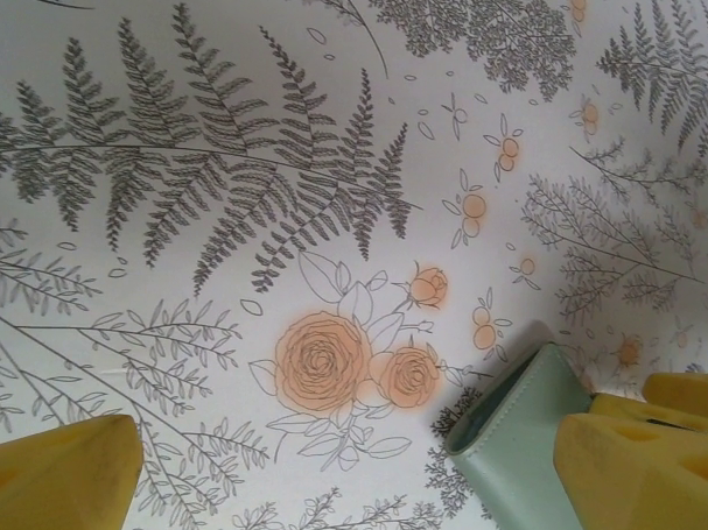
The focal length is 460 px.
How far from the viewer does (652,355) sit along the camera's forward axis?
262 mm

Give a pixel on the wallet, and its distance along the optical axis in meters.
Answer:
(516, 452), 0.194 meters

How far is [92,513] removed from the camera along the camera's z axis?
0.08 metres

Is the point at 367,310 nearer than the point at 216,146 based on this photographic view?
No

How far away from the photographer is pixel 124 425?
0.09 metres

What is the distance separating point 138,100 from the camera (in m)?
0.15

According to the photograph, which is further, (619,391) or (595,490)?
(619,391)

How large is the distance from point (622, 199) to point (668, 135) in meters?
0.06

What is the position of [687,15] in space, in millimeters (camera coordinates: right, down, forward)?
(205, -153, 276)

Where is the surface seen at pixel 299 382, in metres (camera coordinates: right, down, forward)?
(-0.021, 0.046, 0.176)

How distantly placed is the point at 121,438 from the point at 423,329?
0.13 m

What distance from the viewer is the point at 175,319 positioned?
0.518 ft

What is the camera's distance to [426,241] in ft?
0.66

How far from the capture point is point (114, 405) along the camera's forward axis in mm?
150

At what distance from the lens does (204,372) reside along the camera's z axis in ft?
0.53

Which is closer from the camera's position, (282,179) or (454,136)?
(282,179)

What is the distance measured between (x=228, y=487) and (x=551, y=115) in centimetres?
22.5
